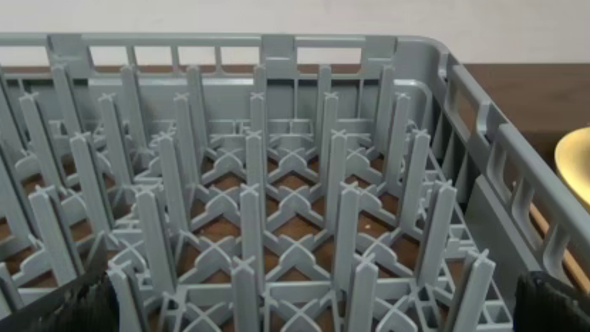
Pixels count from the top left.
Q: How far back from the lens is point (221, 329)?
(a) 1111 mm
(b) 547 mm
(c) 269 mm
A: c
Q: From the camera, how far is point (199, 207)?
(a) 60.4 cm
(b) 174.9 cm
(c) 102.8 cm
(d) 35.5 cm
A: d
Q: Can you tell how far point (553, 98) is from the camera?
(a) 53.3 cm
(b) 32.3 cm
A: a
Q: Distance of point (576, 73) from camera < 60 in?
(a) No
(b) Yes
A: b
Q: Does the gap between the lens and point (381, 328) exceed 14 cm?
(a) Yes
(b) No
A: a
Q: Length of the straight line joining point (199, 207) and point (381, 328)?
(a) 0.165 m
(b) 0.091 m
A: a
